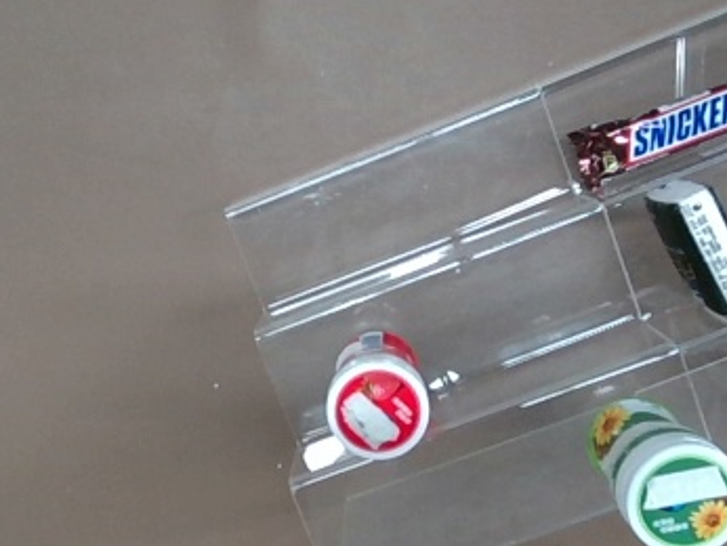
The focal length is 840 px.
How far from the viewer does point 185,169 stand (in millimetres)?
577

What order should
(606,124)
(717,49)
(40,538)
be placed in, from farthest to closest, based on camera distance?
(40,538) → (717,49) → (606,124)

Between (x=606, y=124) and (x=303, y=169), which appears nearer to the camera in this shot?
(x=606, y=124)

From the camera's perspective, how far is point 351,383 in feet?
1.308

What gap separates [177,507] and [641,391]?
34.3cm

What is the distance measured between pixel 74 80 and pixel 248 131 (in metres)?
0.125

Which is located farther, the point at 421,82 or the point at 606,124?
the point at 421,82

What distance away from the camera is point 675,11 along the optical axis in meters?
0.555

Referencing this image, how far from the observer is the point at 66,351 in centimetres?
59.8

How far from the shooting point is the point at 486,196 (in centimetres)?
57.3

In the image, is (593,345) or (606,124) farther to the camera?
(593,345)

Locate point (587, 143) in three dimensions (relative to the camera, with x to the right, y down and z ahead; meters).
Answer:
(0.132, -0.077, 0.496)

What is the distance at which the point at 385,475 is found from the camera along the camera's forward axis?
586 mm

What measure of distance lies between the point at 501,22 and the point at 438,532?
33.6 centimetres

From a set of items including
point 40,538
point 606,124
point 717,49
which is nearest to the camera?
point 606,124

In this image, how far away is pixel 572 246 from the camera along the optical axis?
0.576 meters

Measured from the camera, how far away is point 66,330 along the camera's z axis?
59.6cm

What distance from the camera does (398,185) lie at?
1.873 feet

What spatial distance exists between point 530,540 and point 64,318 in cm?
35.8

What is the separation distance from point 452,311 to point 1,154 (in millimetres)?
334

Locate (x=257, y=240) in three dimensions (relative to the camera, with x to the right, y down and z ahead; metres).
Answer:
(-0.074, -0.023, 0.581)

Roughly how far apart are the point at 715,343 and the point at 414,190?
0.212 metres

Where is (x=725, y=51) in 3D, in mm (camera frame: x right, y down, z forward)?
(239, -146, 557)
